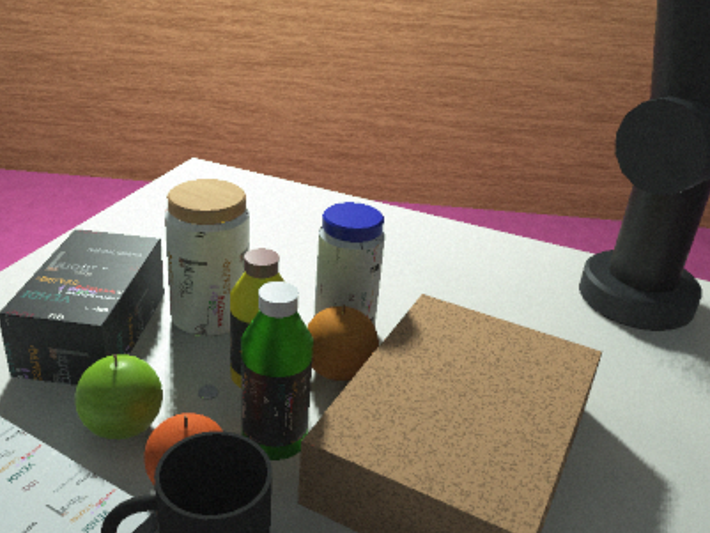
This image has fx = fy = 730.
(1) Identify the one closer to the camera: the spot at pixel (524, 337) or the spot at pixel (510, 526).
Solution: The spot at pixel (510, 526)
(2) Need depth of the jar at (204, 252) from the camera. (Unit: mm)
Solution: Approximately 676 mm
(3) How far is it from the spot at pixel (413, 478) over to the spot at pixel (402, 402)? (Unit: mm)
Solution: Approximately 78 mm
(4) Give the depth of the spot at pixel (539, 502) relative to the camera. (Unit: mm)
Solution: Approximately 498 mm
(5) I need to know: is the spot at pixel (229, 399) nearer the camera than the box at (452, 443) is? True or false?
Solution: False
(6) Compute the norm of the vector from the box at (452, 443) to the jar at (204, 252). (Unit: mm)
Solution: Approximately 289 mm
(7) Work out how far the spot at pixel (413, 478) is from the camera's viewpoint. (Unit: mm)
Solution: Approximately 505 mm
